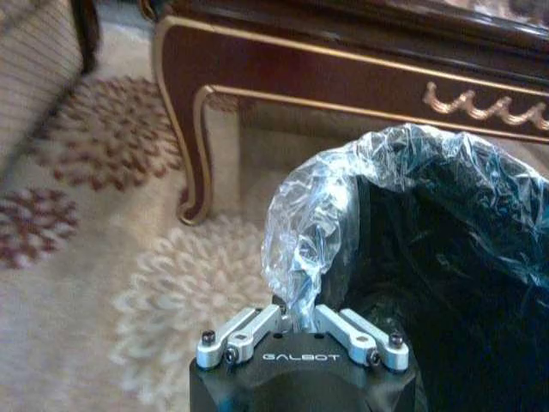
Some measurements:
What is the distance between the surface at (341, 79) and the surface at (72, 312), measured point to point? 0.689m
Measure the straight-line distance from the surface at (418, 196) to the surface at (500, 244). 0.067m
Depth estimate for the surface at (500, 244), please. 0.212m
Is the surface at (122, 97) less than 0.54m out from the lens? no
The surface at (69, 139) further away than the surface at (72, 312)? yes
How far off is the surface at (341, 79) from whoever took this picture? 0.621m
